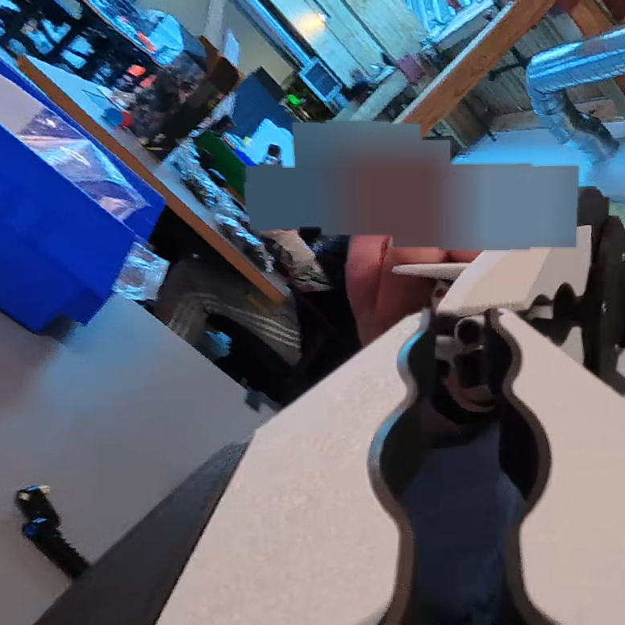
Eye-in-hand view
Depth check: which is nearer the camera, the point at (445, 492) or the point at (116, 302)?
point at (445, 492)
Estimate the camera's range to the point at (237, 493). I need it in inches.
3.5
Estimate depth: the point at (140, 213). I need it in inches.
26.5
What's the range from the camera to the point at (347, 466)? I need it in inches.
3.5
